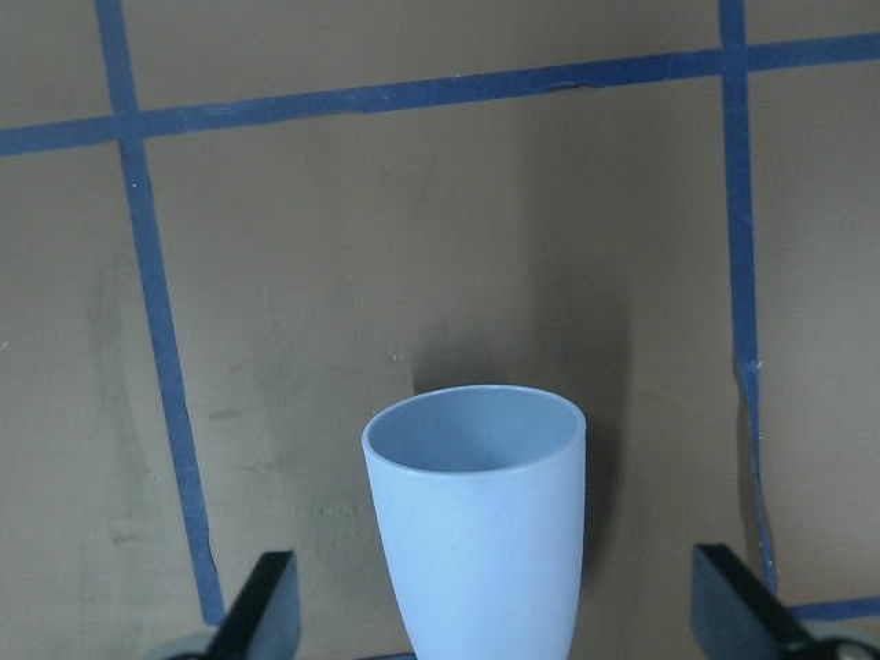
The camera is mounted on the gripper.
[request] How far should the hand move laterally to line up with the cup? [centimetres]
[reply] left 0.6 centimetres
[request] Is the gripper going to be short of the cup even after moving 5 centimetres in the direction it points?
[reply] no
